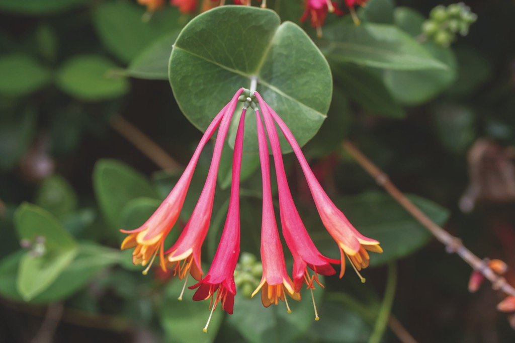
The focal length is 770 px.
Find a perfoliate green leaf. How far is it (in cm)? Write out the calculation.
Pixel: (248, 60)
Endpoints: (175, 47), (329, 93)
Span in pixels = sqrt((329 - 175)^2 + (93 - 47)^2) = 161 px
Real span ≈ 4.0 cm
Depth = focal length * real span / span in pixels = 770 * 4.0 / 161 = 19.1 cm
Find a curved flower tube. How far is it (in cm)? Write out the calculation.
Pixel: (270, 238)
Endpoints: (256, 109), (276, 303)
Span in pixels = sqrt((276 - 256)^2 + (303 - 109)^2) = 195 px
Real span ≈ 4.5 cm
Depth = focal length * real span / span in pixels = 770 * 4.5 / 195 = 17.8 cm
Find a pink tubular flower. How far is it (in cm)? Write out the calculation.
Pixel: (227, 242)
Endpoints: (206, 330), (245, 109)
Span in pixels = sqrt((245 - 206)^2 + (330 - 109)^2) = 224 px
Real span ≈ 5.2 cm
Depth = focal length * real span / span in pixels = 770 * 5.2 / 224 = 17.9 cm
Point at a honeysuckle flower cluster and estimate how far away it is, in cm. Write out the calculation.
Pixel: (230, 234)
Endpoints: (121, 230), (378, 242)
Span in pixels = sqrt((378 - 121)^2 + (242 - 230)^2) = 257 px
Real span ≈ 6.0 cm
Depth = focal length * real span / span in pixels = 770 * 6.0 / 257 = 18.0 cm
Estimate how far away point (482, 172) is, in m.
0.28
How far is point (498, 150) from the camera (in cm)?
28.5
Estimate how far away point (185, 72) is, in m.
0.19
